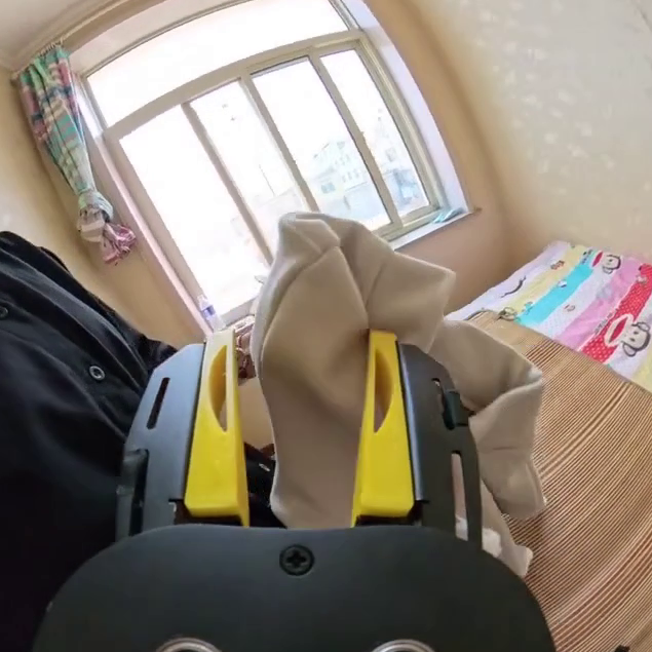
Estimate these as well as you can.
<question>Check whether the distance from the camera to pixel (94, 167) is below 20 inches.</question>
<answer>Nope</answer>
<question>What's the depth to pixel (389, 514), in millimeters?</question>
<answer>58 millimeters</answer>
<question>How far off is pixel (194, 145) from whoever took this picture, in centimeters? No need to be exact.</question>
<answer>141 centimeters</answer>
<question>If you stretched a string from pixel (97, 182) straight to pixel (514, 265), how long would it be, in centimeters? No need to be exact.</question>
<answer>272 centimeters</answer>
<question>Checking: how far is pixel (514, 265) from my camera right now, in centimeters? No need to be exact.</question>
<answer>183 centimeters</answer>
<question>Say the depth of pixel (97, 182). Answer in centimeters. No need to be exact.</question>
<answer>114 centimeters</answer>
